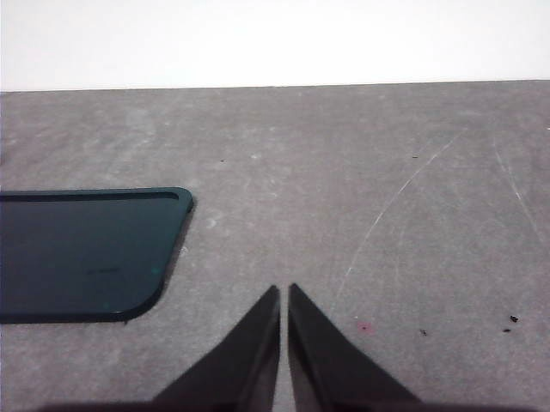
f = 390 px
Please compare the spot at (131,163) and the spot at (355,60) and say which is nearer to the camera. spot at (131,163)
Could you estimate how far the spot at (395,293) is from the camera? [cm] Leave out the unit. 27.7
Depth estimate for the spot at (27,340), please. [cm] Leave out the unit. 25.1
How far would I have to move to get from the spot at (64,396) to the spot at (355,60) in a straight line? [cm] Leave out the unit. 61.7
Along the viewing direction, how far away is the spot at (64,396)? [cm] Leave out the unit. 21.9
Find the distance between the spot at (139,293) and the camera. [cm] Leave out the unit. 27.9
For this image, determine the depth of the spot at (54,239). [cm] Leave out the unit. 33.5
Estimate the real-world distance between the spot at (131,163) and the spot at (395,293). [cm] Leave out the unit. 33.5
